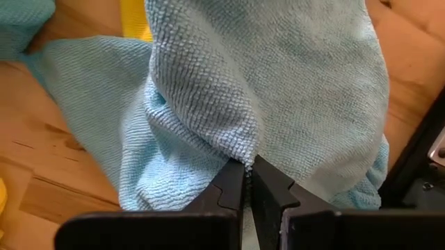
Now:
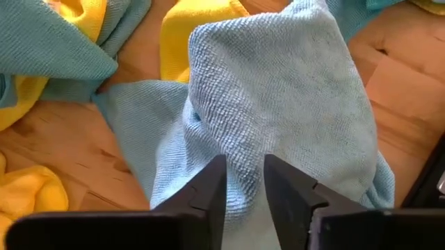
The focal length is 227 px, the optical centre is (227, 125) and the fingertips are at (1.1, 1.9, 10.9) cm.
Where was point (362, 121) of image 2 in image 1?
[377, 93]
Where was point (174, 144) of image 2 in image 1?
[142, 119]
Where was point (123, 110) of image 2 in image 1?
[68, 75]
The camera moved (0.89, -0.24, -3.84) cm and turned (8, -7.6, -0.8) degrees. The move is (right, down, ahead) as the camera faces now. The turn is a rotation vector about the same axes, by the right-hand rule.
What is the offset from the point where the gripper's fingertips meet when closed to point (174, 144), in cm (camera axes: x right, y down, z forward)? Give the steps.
Same point in image 1: (142, 119)
Lens distortion: small
Without the rotation = (142, 119) rotated by (-8, 7.6, 0.8) degrees = (174, 150)
Shift in y = 150 - 144 = 6 px, too small to triangulate
Depth by eye ~ 20.0 cm
Right of the camera = (x - centre x) * depth / focal length = (174 - 227) * 20.0 / 227 = -4.7 cm
Down from the camera = (y - centre y) * depth / focal length = (144 - 125) * 20.0 / 227 = 1.7 cm
From the fingertips = (right, down, depth) - fingertips = (-4.7, 1.7, 20.0) - (1.1, 1.9, 10.9) = (-5.8, -0.2, 9.1) cm
Between the fingers? no
